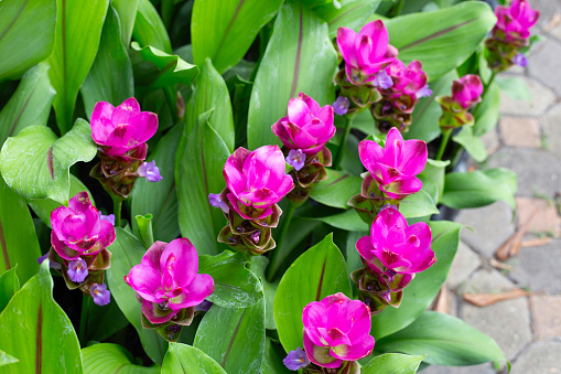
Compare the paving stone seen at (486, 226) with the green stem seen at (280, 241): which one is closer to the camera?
green stem

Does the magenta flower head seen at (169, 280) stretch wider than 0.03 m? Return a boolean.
True

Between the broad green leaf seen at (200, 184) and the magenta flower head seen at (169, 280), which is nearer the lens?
magenta flower head

